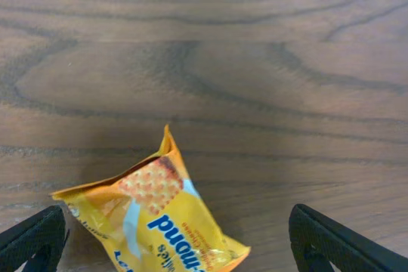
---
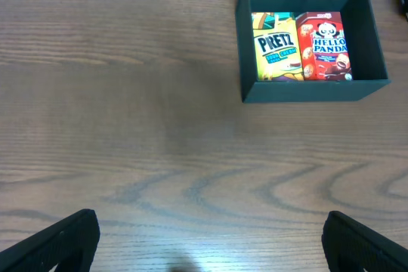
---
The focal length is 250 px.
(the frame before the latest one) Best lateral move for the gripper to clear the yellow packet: right.
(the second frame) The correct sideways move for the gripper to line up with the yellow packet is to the right.
